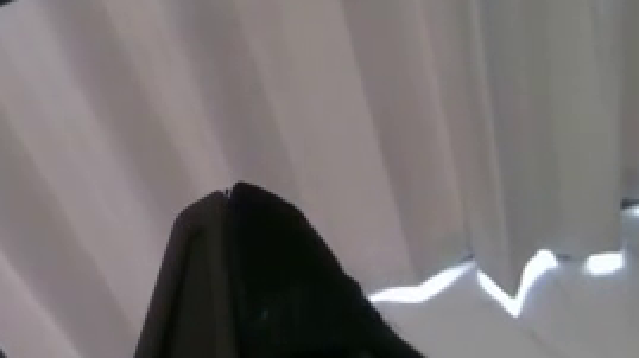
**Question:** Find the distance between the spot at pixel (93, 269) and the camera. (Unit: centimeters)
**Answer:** Maybe 120.9 cm.

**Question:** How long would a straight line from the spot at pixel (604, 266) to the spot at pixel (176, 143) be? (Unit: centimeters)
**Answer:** approx 82.4 cm

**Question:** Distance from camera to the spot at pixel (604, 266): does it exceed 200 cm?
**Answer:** no

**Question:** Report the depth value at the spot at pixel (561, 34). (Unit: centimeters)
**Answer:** Roughly 124.9 cm.

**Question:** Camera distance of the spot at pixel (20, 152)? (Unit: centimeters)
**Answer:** It's about 103.4 cm away.

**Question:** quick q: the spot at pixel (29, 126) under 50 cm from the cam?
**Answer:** no

